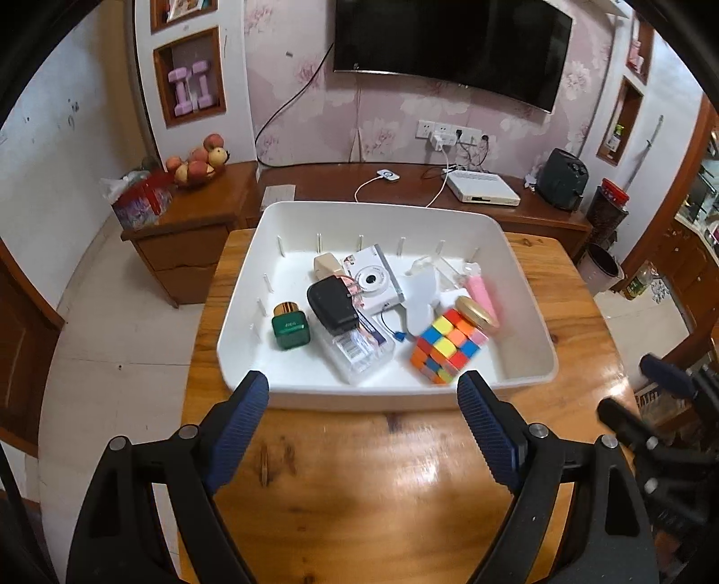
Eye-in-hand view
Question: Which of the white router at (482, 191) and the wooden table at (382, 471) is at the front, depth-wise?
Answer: the wooden table

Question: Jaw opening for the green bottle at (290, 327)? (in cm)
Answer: 4 centimeters

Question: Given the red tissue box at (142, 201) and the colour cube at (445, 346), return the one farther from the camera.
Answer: the red tissue box

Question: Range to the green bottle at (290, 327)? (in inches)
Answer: 11 inches

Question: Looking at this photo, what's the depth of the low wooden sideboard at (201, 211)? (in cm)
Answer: 74 centimeters

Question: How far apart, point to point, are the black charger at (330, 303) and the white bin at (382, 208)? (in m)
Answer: 0.16 meters

